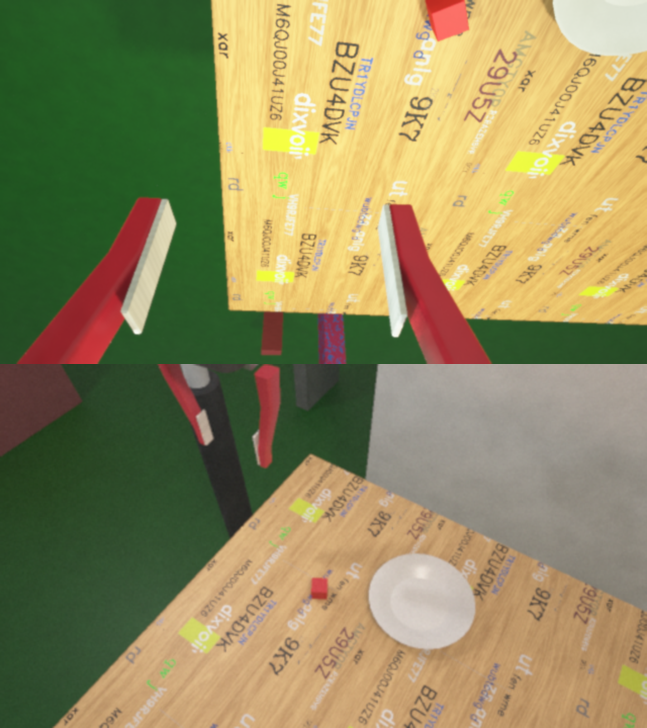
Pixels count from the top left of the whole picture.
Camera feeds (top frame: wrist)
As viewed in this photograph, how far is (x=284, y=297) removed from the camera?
65.1 centimetres

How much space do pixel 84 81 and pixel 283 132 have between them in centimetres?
126.6

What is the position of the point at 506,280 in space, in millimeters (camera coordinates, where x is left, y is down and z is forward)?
(-289, 156, 633)

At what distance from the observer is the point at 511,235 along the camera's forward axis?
0.54 metres

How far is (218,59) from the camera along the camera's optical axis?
1.112 ft

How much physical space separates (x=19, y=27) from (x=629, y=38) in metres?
1.52

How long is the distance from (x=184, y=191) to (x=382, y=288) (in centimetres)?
134.9

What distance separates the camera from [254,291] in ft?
2.08

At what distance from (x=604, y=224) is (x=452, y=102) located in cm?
32.1

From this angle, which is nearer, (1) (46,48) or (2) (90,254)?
(1) (46,48)

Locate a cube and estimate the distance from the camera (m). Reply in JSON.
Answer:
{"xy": [447, 17], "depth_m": 0.294}

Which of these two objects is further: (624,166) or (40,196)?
(40,196)

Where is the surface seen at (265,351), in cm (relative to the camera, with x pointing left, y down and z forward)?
(35.8, 104.2, 245.3)

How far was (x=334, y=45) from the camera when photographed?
333 mm

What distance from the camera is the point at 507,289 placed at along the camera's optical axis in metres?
0.66

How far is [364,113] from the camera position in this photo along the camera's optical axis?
0.39 meters

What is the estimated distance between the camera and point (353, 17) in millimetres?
316

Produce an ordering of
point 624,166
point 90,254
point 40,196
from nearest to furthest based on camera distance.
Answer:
point 624,166
point 40,196
point 90,254
